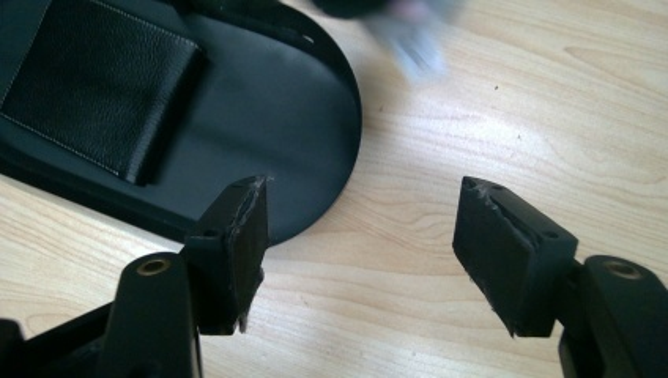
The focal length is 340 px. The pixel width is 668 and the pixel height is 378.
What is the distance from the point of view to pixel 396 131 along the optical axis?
22.4cm

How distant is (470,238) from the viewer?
0.314 ft

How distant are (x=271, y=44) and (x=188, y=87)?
0.062 meters

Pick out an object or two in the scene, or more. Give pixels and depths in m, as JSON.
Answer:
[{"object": "bare counter", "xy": [441, 237], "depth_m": 0.218}]

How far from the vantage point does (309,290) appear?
8.66 inches

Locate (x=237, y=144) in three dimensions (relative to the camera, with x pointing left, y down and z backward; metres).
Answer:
(0.064, -0.030, -0.227)

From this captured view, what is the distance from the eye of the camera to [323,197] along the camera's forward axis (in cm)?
22.1

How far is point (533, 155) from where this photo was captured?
21.9cm

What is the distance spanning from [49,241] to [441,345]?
269mm

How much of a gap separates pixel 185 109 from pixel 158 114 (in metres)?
0.020

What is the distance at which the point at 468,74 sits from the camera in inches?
8.84

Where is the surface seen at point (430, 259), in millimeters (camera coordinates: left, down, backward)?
(-62, 45, -218)

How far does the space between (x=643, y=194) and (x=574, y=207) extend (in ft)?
0.142

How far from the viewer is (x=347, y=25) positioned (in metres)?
0.232

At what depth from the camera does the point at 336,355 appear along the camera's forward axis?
217mm
